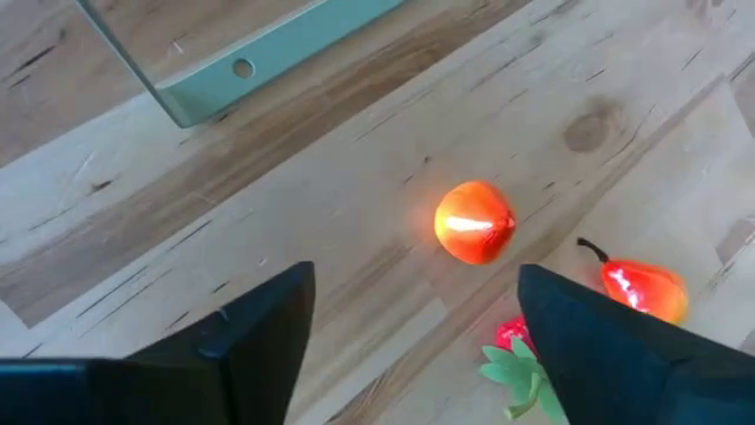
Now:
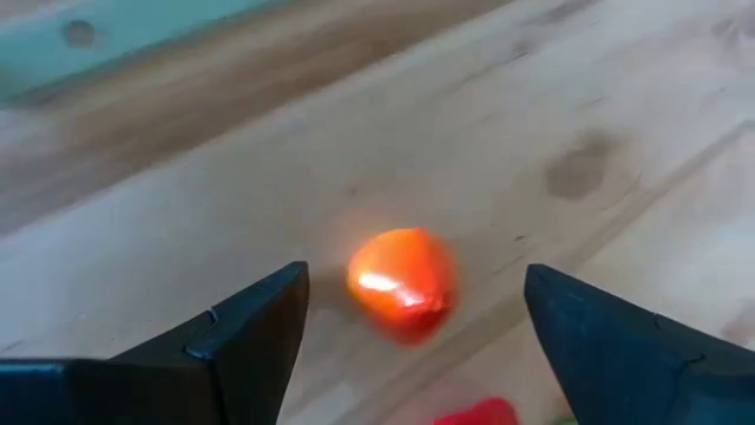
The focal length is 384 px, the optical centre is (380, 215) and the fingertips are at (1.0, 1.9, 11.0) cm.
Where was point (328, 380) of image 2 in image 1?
[426, 297]
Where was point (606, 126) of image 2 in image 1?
[606, 93]
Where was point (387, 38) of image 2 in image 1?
[439, 45]
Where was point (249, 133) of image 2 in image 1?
[351, 126]
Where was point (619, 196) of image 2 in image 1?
[622, 146]
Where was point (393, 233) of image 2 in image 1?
[462, 186]
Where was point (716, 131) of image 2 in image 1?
[695, 87]
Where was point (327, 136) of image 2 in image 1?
[403, 123]
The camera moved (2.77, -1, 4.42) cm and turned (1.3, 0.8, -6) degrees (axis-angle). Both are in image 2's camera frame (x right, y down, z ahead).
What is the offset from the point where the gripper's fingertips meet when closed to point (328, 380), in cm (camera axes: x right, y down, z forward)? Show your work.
In image 1: (426, 297)
Lens distortion: small
Without the rotation = (426, 297) rotated by (-1.3, -0.8, 6) degrees = (411, 310)
Parallax in x = 411 - 328 = 83 px
Pixels from centre = 411 - 380 = 31 px
Depth = (focal length * move right - pixels from centre * move ahead) / parallax = (384 * 2.77 - 31 * 4.42) / 83 = (1063.68 - 137.02) / 83 = 926.66 / 83 = 11.2 cm
Right of the camera = (x - centre x) * depth / focal length = (328 - 380) * 11.2 / 384 = -1.5 cm
Down from the camera = (y - centre y) * depth / focal length = (380 - 215) * 11.2 / 384 = 4.8 cm
Offset = (right, down, depth) - fingertips = (-1.5, 4.8, 11.2) - (1.0, 1.9, 11.0) = (-2.5, 2.9, 0.2) cm
Would closing now pinch that exact spot? no
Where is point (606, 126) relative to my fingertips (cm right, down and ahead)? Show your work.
In image 1: (606, 93)
Lens distortion: small
Without the rotation = (606, 93) rotated by (-1.3, -0.8, 6) degrees = (608, 127)
Parallax in x = 608 - 606 = 2 px, too small to triangulate
Estimated depth ≈ 14.6 cm
Right of the camera = (x - centre x) * depth / focal length = (606 - 380) * 14.6 / 384 = 8.6 cm
Down from the camera = (y - centre y) * depth / focal length = (126 - 215) * 14.6 / 384 = -3.4 cm
Offset = (right, down, depth) - fingertips = (8.6, -3.4, 14.6) - (1.0, 1.9, 11.0) = (7.6, -5.3, 3.6) cm
Would closing now pinch that exact spot? no
